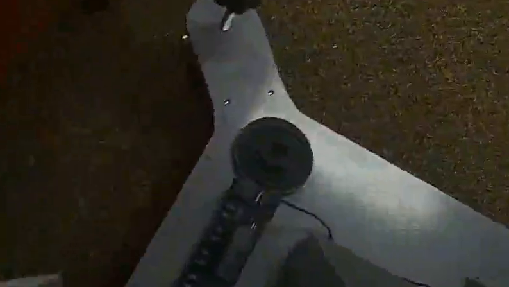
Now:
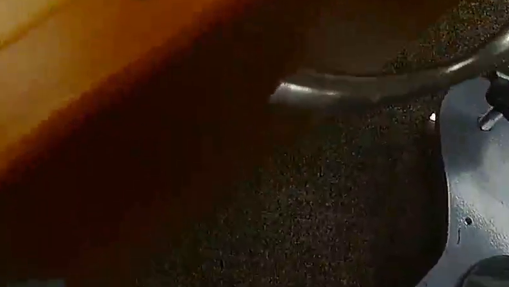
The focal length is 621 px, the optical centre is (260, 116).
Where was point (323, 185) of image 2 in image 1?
[112, 110]
